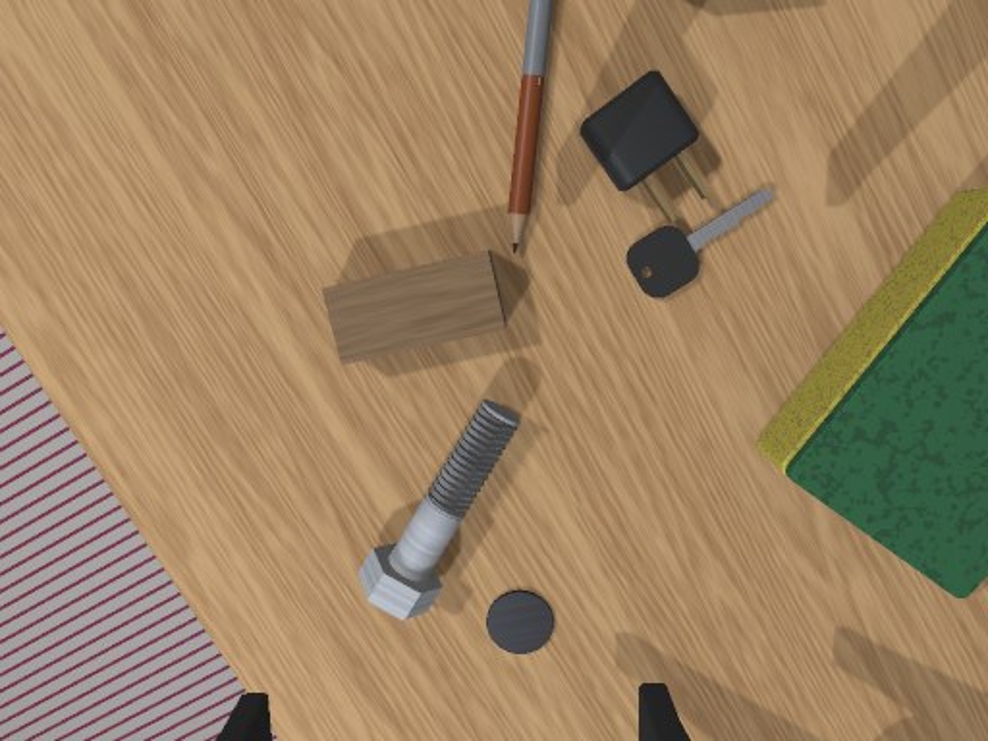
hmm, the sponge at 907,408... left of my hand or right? The side of the gripper that the sponge at 907,408 is on is the right.
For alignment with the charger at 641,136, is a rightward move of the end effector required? yep
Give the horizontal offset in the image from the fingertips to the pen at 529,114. The TCP must translate sideways to align with the pen at 529,114, by 1.9cm to the right.
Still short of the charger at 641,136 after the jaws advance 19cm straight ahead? nope
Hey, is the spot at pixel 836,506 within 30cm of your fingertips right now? yep
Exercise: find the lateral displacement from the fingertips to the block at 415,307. The arm's lateral step to align the jaws with the block at 415,307 is 1.8cm to the left.
